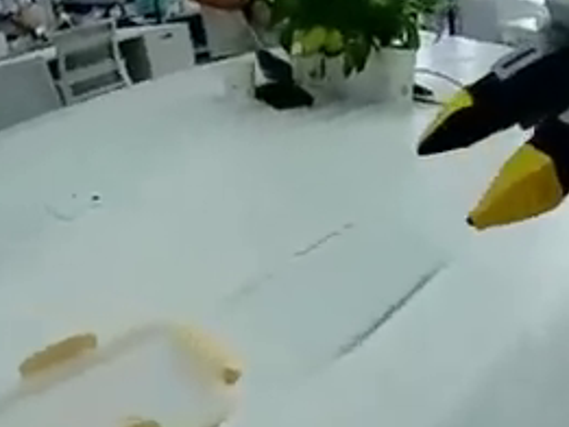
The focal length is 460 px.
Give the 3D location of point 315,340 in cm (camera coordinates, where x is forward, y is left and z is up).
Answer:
(33.5, -2.5, -9.3)

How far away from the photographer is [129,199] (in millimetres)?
553

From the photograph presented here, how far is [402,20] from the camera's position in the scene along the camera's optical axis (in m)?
0.802

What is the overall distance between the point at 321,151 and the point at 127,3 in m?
4.833

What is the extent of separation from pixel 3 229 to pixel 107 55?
2940 mm

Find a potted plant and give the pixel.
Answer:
(334,1)

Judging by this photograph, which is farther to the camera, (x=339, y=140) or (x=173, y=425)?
(x=339, y=140)

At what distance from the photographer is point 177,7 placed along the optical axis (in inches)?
177.64

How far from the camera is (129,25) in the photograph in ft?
13.430

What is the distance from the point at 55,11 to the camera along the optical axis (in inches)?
165.32

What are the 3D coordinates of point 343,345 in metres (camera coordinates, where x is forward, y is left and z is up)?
(0.331, -0.047, -0.094)

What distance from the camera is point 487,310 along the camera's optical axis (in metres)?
0.360

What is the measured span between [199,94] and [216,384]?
2.722ft

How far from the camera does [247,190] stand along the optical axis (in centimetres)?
55.7

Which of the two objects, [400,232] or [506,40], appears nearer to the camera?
[400,232]

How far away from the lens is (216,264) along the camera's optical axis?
1.383 feet

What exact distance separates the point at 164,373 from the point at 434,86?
930 millimetres

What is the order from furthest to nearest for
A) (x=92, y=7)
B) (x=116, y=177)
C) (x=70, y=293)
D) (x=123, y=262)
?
(x=92, y=7), (x=116, y=177), (x=123, y=262), (x=70, y=293)
